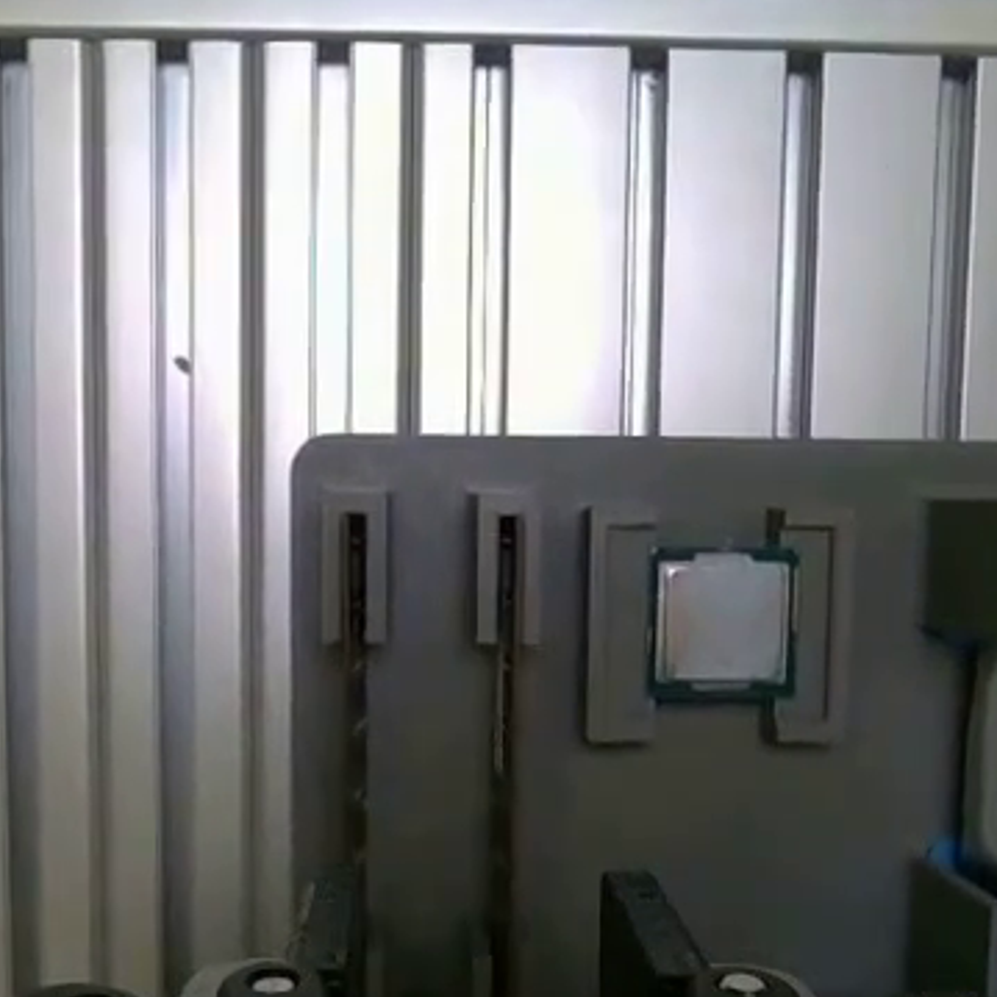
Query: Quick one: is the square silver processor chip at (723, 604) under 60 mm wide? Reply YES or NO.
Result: YES
